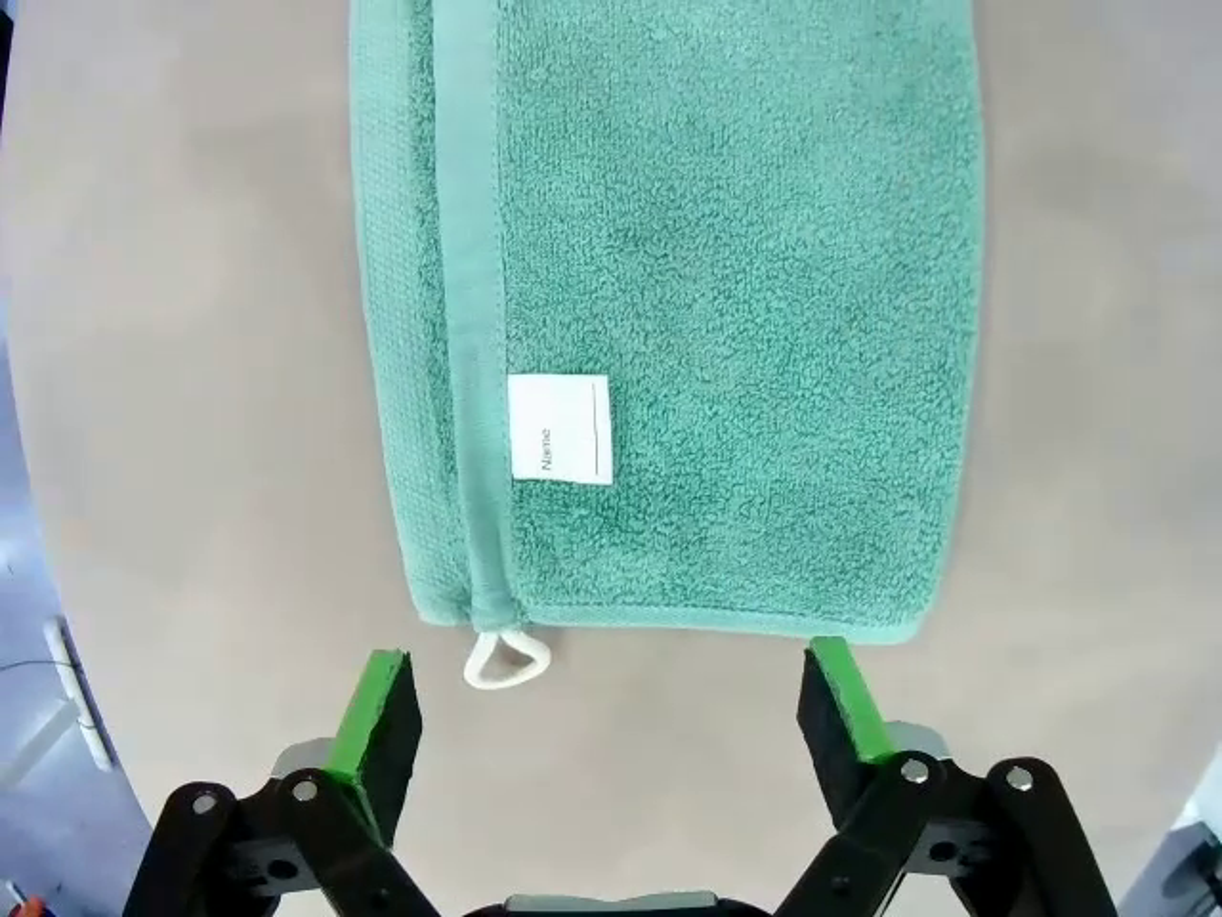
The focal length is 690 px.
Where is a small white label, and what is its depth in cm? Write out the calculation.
Position in the image: (558, 411)
Opposite edges: (560, 375), (560, 480)
Apparent size = 480 - 375 = 105 px
Real size ≈ 3.2 cm
Distance = focal length · real size / apparent size = 690 · 3.2 / 105 = 21.0 cm
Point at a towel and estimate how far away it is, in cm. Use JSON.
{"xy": [669, 234], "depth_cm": 18.7}
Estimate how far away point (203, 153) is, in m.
0.18
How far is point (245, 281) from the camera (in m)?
0.20
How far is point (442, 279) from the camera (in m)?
0.19
